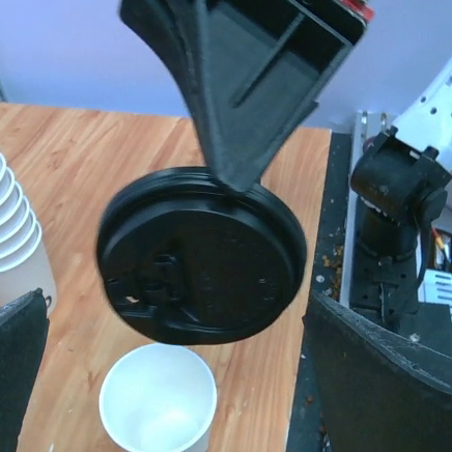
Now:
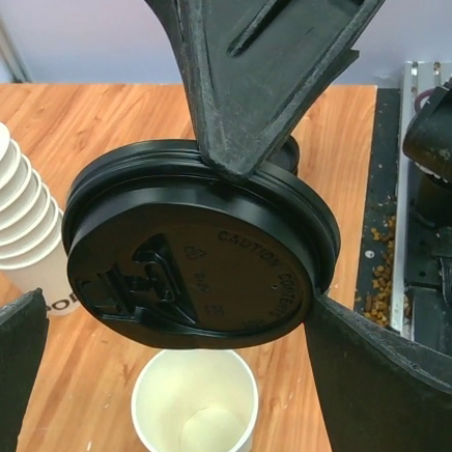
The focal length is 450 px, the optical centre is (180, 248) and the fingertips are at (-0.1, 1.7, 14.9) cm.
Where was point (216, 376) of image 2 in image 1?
[178, 382]
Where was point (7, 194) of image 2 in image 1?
out of view
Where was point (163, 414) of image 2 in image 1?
[128, 413]
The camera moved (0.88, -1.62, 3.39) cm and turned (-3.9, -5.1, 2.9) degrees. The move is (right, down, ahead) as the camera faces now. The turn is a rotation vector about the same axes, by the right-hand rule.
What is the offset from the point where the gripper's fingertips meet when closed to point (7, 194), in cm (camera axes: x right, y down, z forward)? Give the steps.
Match in image 1: out of view, so can't triangulate
Depth by eye: about 37.0 cm
Right of the camera = (x - centre x) * depth / focal length = (7 - 180) * 37.0 / 450 = -14.2 cm
Down from the camera = (y - centre y) * depth / focal length = (194 - 248) * 37.0 / 450 = -4.4 cm
Offset = (right, down, depth) - fingertips = (-14.2, -4.4, 37.0) - (-0.1, 1.7, 14.9) = (-14.1, -6.1, 22.1) cm
Would closing now pinch that exact spot? no
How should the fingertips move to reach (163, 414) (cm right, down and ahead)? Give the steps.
Match in image 1: (128, 413)
Lens distortion: small
Without the rotation = (128, 413) rotated by (3.9, 5.1, -2.9) degrees = (176, 380)
Shift in y = 380 - 414 = -34 px
Pixels from centre = 380 - 248 = 132 px
Depth = (focal length * move down - pixels from centre * move ahead) / shift = (450 * (-1.62) - 132 * 3.39) / (-34) = (-729 - 447.48) / (-34) = -1176.48 / (-34) = 34.6 cm
Right of the camera = (x - centre x) * depth / focal length = (163 - 180) * 34.6 / 450 = -1.3 cm
Down from the camera = (y - centre y) * depth / focal length = (414 - 248) * 34.6 / 450 = 12.8 cm
Offset = (right, down, depth) - fingertips = (-1.3, 12.8, 34.6) - (-0.1, 1.7, 14.9) = (-1.2, 11.1, 19.7) cm
Would closing now pinch that exact spot? no
